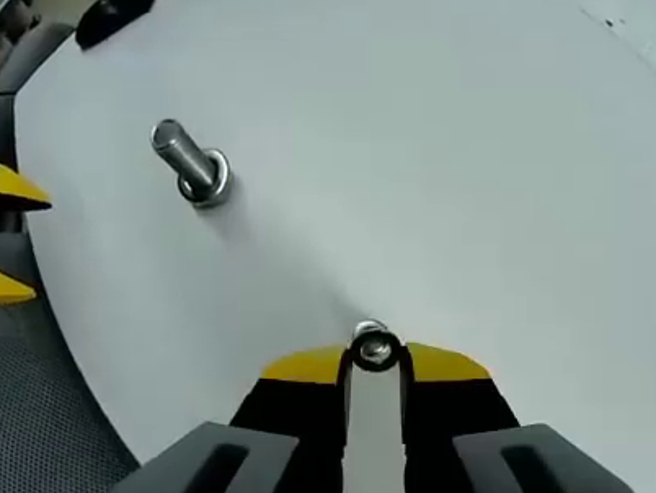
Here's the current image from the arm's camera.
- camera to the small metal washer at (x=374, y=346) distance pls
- ~5.0in.
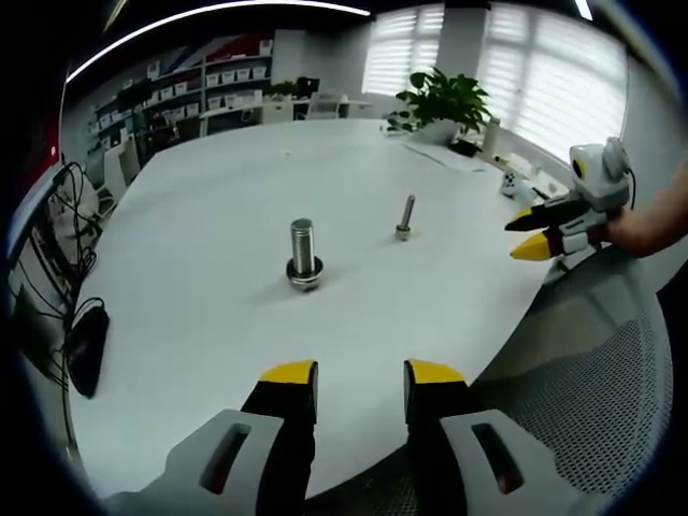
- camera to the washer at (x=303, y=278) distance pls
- ~8.1in.
